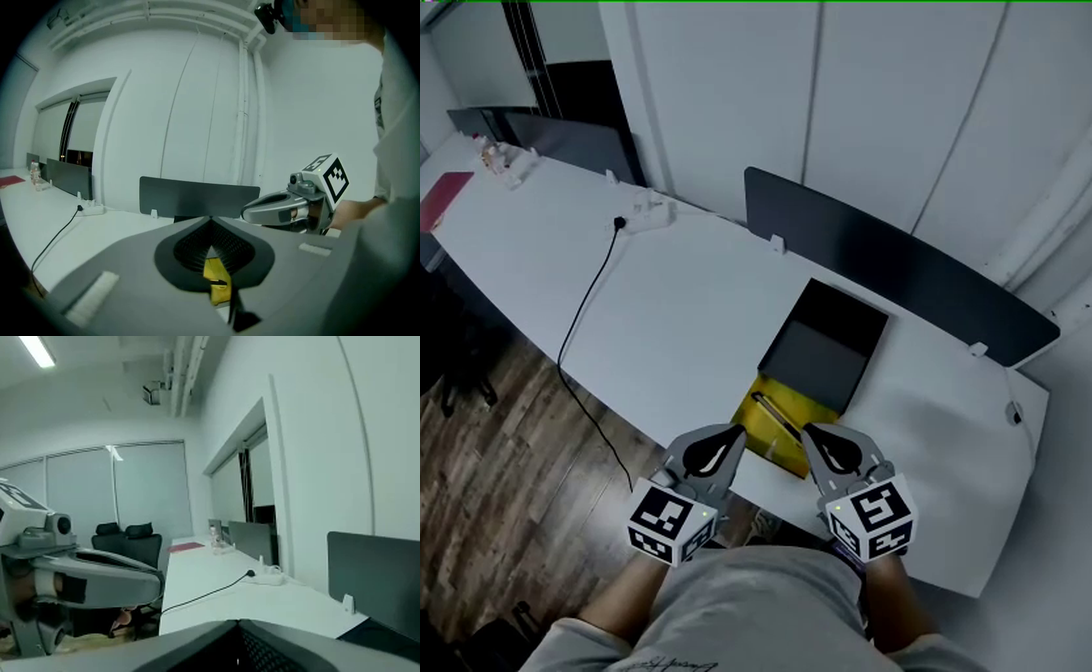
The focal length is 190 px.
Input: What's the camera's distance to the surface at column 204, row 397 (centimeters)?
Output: 287 cm
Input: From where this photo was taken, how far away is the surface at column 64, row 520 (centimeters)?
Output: 18 cm
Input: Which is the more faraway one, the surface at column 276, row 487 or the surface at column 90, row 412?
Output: the surface at column 90, row 412
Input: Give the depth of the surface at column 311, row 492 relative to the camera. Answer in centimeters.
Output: 76 cm
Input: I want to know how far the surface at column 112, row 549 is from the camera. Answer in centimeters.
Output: 258 cm
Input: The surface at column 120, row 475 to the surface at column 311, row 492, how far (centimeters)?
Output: 297 cm
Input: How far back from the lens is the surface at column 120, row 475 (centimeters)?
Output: 301 cm
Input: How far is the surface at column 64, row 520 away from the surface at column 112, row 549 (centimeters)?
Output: 280 cm
